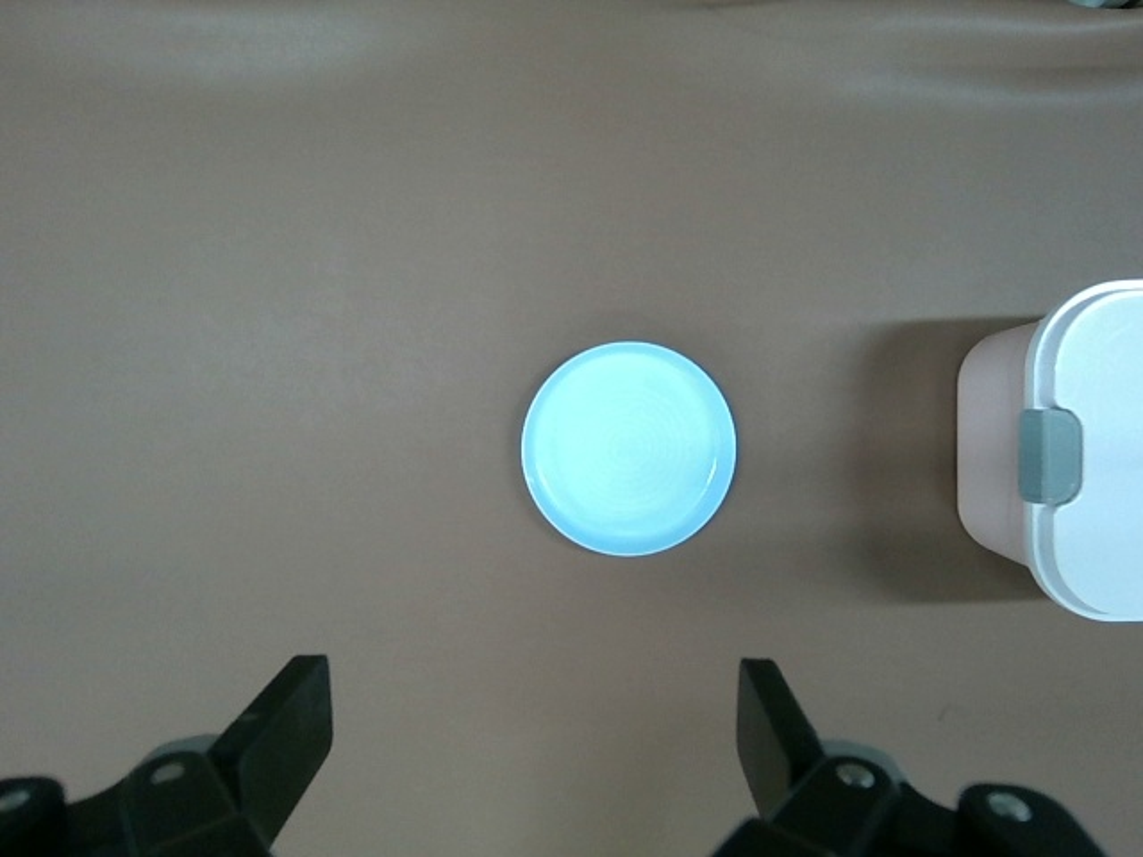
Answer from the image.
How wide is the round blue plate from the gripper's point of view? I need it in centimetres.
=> Around 18.7 cm.
